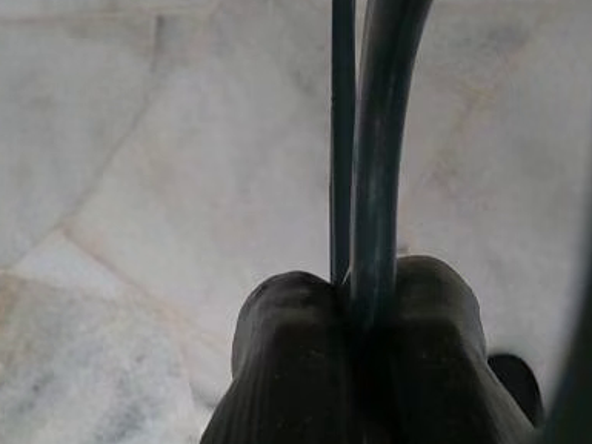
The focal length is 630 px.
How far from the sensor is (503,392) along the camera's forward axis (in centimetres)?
6.6

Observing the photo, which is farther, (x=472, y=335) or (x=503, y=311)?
(x=503, y=311)

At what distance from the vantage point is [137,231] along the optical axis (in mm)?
732

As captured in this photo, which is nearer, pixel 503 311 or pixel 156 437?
pixel 503 311

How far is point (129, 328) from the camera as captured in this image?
2.365 feet

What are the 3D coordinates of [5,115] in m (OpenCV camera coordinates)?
(-0.367, -0.132, 0.788)

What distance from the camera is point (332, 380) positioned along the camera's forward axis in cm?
6.3

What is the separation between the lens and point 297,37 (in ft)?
2.373

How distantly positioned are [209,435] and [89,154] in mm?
742

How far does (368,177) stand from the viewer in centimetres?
8.0

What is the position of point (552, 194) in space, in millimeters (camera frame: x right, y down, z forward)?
(267, -28, 648)

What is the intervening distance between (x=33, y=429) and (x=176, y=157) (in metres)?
0.368

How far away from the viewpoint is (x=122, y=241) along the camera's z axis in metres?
0.735

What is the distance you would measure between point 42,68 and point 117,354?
14.52 inches

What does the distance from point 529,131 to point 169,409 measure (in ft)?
1.647

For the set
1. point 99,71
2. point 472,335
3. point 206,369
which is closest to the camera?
point 472,335

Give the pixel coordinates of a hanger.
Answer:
(365,92)

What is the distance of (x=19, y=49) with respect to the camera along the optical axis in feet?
2.617
